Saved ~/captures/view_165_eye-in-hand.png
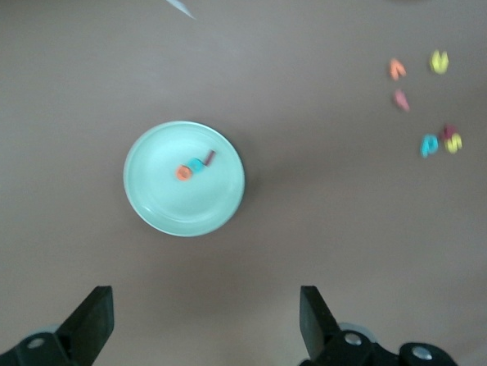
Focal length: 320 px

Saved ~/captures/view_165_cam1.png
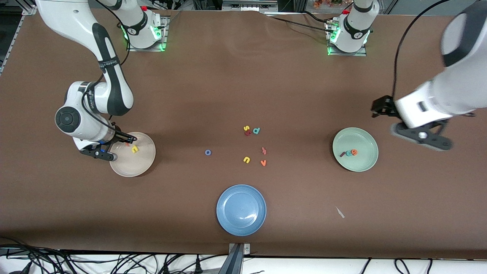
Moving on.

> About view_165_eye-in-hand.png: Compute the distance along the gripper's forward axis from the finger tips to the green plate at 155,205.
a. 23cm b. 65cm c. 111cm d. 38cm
d.
